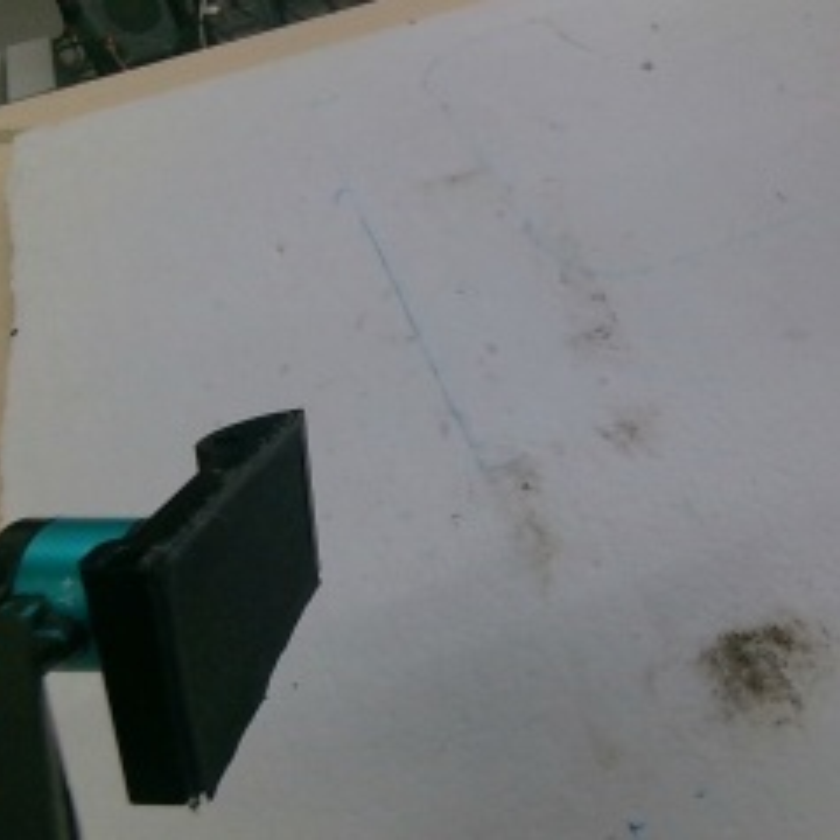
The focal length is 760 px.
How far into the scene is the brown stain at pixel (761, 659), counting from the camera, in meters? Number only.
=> 0.182
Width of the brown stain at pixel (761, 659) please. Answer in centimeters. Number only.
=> 2.6
